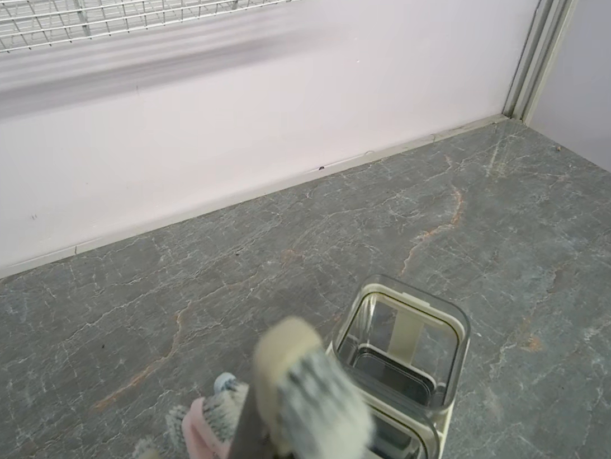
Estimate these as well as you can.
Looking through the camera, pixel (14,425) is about 319 mm away.
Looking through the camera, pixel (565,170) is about 573 mm away.
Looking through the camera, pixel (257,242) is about 468 mm away.
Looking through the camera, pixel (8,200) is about 410 mm away.
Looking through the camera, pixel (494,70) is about 650 mm away.
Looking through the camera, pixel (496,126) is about 655 mm away.
